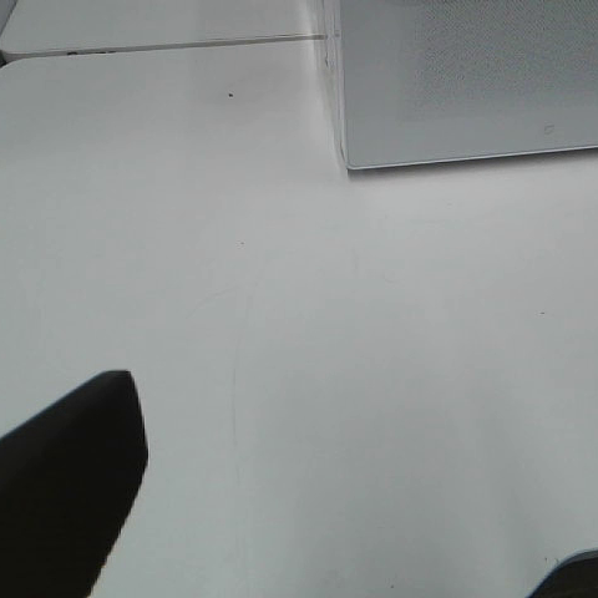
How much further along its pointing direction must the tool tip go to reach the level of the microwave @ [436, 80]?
about 40.4 cm
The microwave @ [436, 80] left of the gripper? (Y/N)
N
